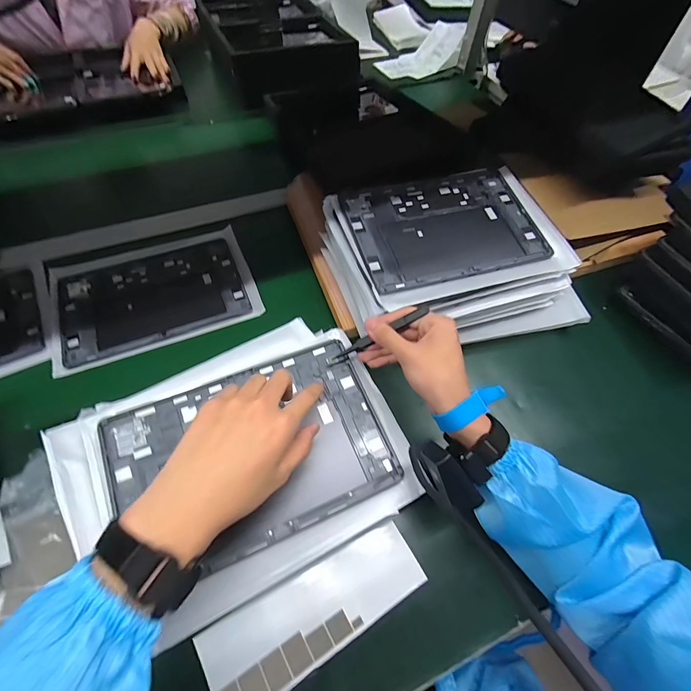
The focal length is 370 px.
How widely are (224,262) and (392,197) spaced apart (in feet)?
0.938

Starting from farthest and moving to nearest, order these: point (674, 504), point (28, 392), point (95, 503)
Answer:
point (674, 504) > point (28, 392) > point (95, 503)

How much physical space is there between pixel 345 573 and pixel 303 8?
1422mm

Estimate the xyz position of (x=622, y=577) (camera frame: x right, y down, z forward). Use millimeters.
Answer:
(237, 199, 313)

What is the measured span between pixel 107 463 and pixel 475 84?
4.054 ft

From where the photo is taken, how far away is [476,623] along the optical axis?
37.1cm

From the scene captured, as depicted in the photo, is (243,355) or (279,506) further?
(243,355)

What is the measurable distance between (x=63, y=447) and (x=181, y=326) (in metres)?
0.228

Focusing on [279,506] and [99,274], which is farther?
[99,274]

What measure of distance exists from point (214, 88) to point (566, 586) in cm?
145.0

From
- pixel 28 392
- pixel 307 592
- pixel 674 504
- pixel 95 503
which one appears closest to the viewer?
pixel 95 503

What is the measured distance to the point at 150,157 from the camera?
1.043 meters

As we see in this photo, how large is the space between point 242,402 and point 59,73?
3.910 feet

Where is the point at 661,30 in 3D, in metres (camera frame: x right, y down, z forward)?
(0.636, -0.634, 0.738)

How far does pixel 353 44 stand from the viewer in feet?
2.692

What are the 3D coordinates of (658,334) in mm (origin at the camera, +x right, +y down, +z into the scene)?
(456, -17, 534)

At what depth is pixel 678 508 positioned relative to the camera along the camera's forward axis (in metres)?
0.508

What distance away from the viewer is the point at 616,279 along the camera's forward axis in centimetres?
56.7

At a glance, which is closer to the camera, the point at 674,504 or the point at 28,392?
the point at 28,392

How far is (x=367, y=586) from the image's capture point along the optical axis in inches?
14.67

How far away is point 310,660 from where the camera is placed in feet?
1.122

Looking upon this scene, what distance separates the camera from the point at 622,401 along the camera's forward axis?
0.534 m

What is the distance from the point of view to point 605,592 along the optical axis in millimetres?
315
